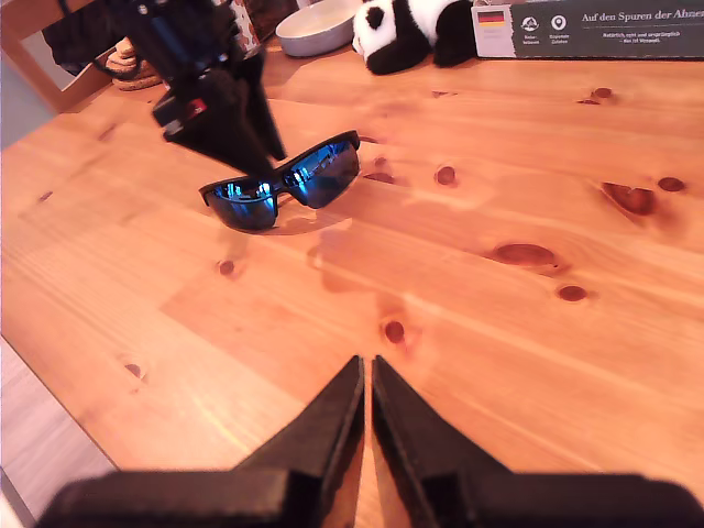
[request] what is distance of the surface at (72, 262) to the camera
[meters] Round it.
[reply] 0.46 meters.
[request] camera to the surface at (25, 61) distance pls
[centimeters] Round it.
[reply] 76 centimeters.
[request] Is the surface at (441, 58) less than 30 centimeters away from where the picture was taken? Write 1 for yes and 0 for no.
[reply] 0
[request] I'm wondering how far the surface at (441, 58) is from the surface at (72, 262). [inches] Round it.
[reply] 16 inches.
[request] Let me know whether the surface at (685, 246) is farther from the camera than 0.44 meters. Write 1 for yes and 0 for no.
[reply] 0
